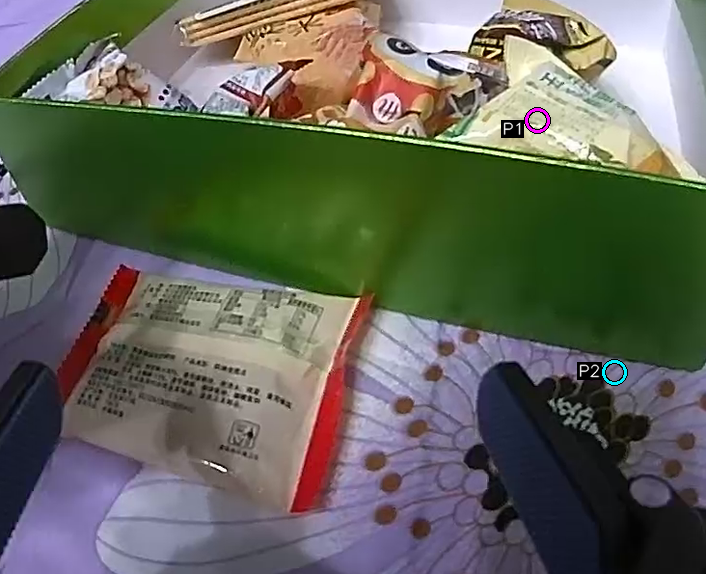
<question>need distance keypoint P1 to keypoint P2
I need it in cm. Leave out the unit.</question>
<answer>7.9</answer>
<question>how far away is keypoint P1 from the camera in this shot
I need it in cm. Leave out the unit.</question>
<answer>16.6</answer>
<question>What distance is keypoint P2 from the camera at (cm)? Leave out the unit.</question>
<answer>16.7</answer>
